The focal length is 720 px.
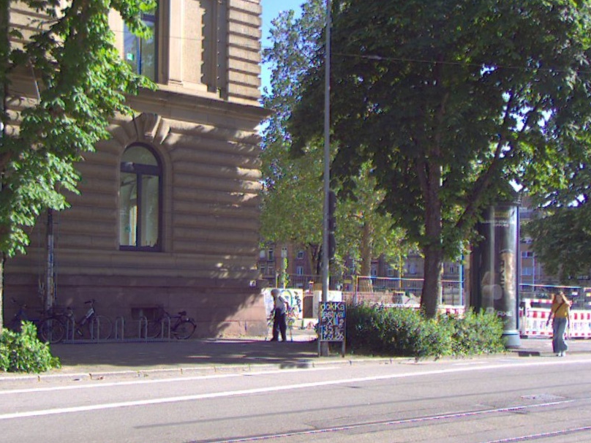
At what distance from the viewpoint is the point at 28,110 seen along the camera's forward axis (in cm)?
1164

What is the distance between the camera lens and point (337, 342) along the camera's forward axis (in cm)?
1705

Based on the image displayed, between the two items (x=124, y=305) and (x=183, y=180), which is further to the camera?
(x=183, y=180)

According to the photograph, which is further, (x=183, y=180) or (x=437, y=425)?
(x=183, y=180)

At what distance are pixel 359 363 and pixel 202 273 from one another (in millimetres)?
7678

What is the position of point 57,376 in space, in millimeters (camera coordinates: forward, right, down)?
(11405, -3946, 2472)

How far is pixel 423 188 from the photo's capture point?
20.1 metres

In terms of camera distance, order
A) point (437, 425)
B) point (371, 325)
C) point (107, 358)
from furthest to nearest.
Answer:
point (371, 325)
point (107, 358)
point (437, 425)

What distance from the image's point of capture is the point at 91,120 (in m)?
15.1

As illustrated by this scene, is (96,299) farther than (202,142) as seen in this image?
No

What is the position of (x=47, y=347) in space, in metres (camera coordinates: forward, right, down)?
(15.07, -5.43, 2.63)

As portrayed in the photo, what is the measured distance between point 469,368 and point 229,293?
9.30m

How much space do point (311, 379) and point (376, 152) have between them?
9170 millimetres

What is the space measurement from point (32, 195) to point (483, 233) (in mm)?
13658

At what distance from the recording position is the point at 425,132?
783 inches

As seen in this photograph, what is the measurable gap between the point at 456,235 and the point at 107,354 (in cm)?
1035

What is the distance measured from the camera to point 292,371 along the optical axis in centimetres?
1297

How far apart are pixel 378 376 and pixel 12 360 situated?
6376 millimetres

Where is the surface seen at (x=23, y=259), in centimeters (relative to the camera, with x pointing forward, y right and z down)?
(1796, -709, 90)

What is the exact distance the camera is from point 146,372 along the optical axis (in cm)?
1235

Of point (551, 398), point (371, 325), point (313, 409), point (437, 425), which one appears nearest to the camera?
point (437, 425)

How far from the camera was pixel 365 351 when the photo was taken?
17078 mm

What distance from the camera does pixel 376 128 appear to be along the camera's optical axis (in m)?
18.8
